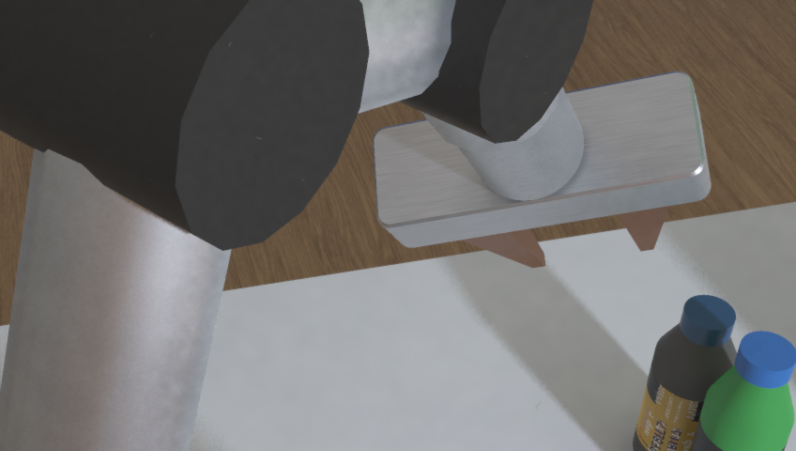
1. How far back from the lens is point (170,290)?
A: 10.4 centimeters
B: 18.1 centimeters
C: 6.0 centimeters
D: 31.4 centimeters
D
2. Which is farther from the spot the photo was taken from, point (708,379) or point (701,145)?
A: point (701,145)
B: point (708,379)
B
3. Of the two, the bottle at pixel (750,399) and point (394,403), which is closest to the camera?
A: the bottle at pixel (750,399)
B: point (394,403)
A
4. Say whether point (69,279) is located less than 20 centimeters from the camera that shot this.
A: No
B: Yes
A
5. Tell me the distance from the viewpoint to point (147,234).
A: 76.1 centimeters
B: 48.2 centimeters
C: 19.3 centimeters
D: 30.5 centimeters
D
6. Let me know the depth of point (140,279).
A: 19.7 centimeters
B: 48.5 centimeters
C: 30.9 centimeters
C
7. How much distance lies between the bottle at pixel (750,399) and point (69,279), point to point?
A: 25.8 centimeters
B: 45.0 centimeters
B
